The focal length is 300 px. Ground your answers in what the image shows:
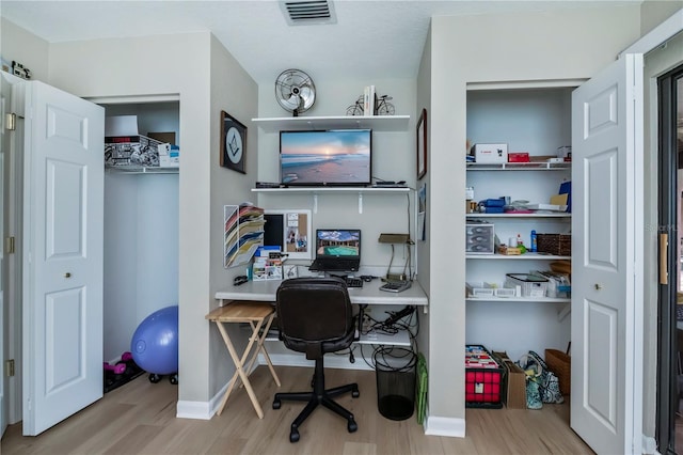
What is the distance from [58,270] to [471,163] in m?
2.98

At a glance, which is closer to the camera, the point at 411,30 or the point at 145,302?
the point at 411,30

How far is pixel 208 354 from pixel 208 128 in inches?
62.1

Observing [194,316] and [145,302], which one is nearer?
[194,316]

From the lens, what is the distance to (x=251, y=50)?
94.9 inches

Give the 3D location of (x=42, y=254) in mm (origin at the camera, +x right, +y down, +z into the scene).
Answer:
(-1881, 171, 1913)

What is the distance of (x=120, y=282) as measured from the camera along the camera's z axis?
9.39 ft

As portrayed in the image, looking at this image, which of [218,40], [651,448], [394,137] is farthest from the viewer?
[394,137]

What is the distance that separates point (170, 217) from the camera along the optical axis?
2986 mm

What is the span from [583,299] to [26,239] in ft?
11.2

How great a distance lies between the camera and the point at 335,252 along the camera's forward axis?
280cm

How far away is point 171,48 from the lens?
218cm

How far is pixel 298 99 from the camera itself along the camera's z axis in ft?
8.93

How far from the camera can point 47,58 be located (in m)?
2.29

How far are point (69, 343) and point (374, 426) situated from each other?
6.97 ft

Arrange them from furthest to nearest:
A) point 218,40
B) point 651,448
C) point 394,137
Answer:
point 394,137, point 218,40, point 651,448

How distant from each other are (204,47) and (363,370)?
293 centimetres

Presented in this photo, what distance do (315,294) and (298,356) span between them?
1407 millimetres

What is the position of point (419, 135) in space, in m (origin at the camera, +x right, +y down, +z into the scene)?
(0.63, -0.74, 2.46)

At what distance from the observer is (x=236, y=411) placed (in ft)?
7.14

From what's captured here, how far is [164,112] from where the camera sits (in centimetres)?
299

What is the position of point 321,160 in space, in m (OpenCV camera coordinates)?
(-0.17, -0.58, 2.65)

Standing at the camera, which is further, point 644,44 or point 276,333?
point 276,333
